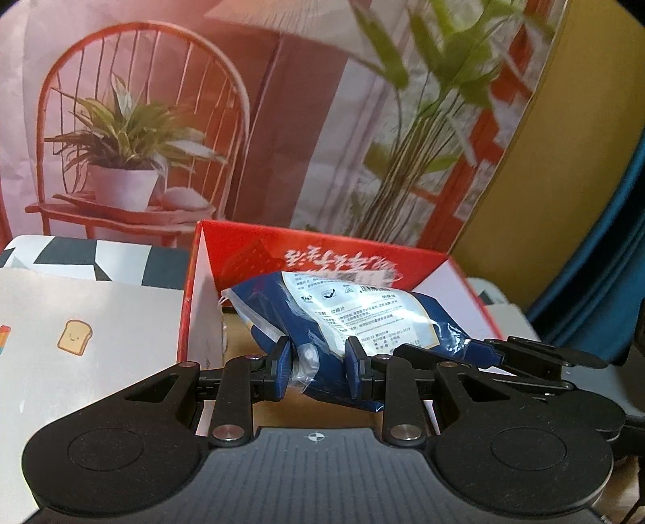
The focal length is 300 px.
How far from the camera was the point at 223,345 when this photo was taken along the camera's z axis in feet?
1.02

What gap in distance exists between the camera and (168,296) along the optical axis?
0.35 meters

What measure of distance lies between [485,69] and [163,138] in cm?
57.9

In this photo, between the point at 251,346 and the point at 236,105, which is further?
the point at 236,105

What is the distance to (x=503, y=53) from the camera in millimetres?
369

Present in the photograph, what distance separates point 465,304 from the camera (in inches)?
12.91

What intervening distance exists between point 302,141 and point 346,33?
0.651ft

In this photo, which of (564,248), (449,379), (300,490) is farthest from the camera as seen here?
(564,248)

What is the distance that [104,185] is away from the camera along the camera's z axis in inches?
16.92

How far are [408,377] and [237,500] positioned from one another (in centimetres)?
6.4

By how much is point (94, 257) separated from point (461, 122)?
2.169 feet

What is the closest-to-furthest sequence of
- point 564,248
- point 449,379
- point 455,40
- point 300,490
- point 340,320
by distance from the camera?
point 300,490
point 449,379
point 340,320
point 455,40
point 564,248

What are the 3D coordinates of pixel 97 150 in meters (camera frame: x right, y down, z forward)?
(-0.376, -0.209, 0.383)

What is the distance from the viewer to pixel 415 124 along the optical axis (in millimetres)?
470

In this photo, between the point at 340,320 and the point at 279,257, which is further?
the point at 279,257

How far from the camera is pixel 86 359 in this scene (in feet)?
0.80

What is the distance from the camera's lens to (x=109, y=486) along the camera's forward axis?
3.5 centimetres

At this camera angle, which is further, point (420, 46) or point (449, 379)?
point (420, 46)

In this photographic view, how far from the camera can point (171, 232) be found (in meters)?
0.53

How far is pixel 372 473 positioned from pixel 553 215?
74.5 cm

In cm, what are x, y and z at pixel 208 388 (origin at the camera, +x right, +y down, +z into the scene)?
(-3.6, 3.8, 9.0)

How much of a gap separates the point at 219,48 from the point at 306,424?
49.5 centimetres

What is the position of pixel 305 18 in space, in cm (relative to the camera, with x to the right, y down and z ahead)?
(-1.8, -36.7, 32.2)
